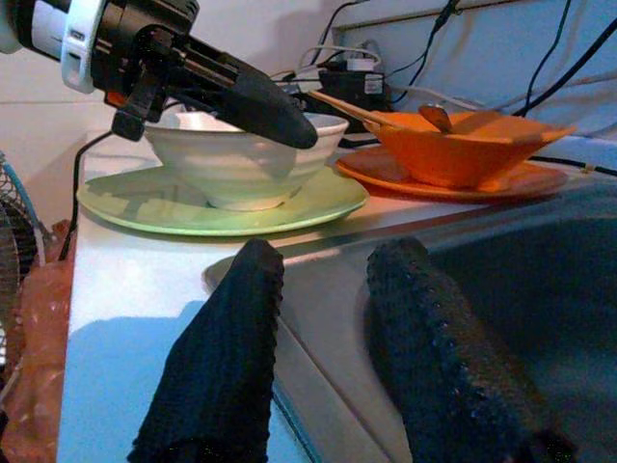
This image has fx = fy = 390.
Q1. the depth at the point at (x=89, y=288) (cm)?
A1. 20.8

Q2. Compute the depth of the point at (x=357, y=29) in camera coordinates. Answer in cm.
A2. 81.2

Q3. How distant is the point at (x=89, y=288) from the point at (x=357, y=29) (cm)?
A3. 78.3

